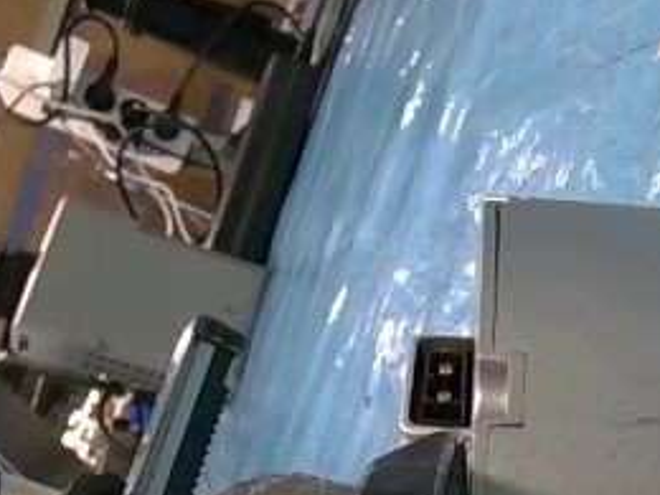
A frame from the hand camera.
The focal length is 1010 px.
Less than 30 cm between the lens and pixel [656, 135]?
yes

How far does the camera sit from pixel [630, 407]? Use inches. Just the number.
3.5

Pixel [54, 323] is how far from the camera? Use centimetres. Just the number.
76.9

